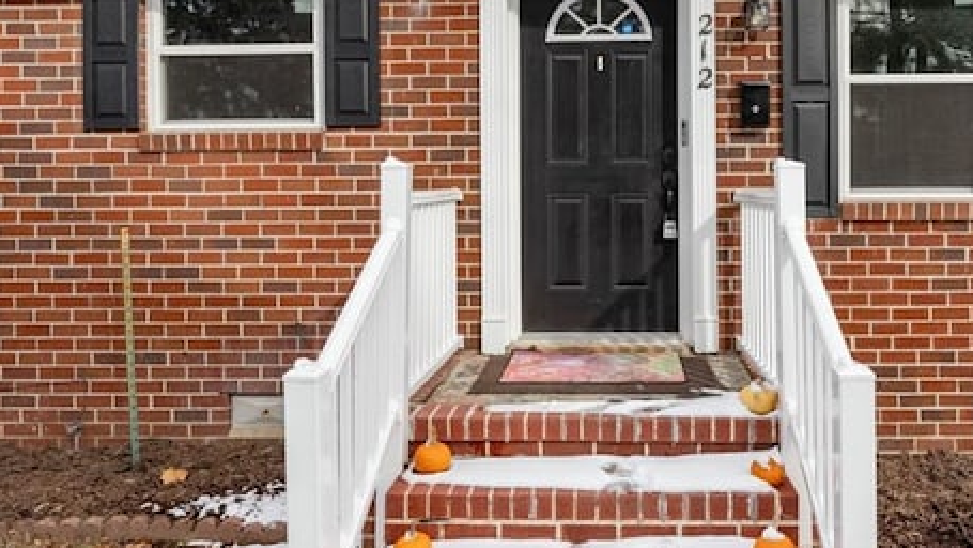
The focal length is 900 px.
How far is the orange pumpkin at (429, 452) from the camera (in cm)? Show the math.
Endpoints: (411, 455), (452, 455)
Actual size ~ 15.8 cm
Size in the image = 452 - 411 = 41 px
Depth = focal length * actual size / size in the image = 900 * 15.8 / 41 = 346.8 cm
